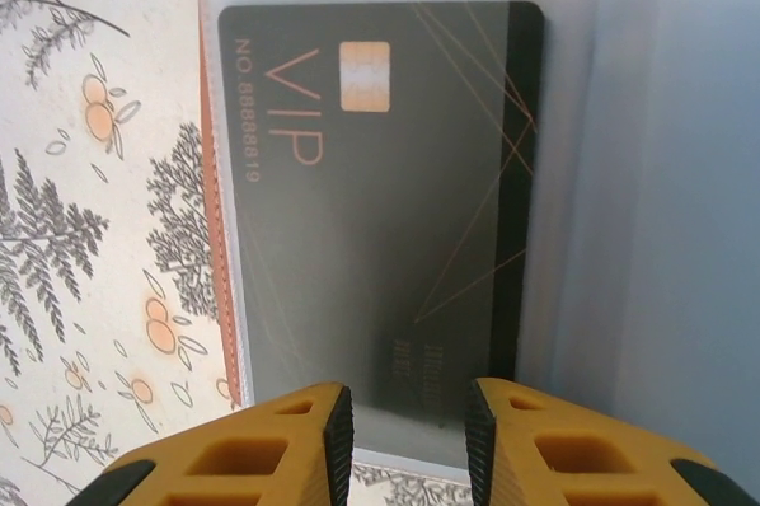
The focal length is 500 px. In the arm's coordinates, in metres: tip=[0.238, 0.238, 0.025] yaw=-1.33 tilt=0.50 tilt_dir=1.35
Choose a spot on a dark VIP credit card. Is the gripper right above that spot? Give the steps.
Dark VIP credit card: pixel (381, 198)
Spot straight below the gripper: (422, 391)
Error right in the image ≈ -0.006 m
Error up in the image ≈ 0.039 m
Image right, in the arm's axes = (cos(yaw), sin(yaw)) = (cos(-1.33), sin(-1.33)) = (0.238, -0.971)
Image up, in the arm's axes = (-sin(yaw), cos(yaw)) = (0.971, 0.238)
Move = error right * image right + error up * image up = -0.006 * (0.238, -0.971) + 0.039 * (0.971, 0.238) = (0.036, 0.015) m
New position = tip + move = (0.238, 0.238) + (0.036, 0.015) = (0.274, 0.253) m
Length of the move = sqrt(0.036^2 + 0.015^2) = 0.039 m
Lined up (within 0.02 m)? 0.039 >= 0.02, so no
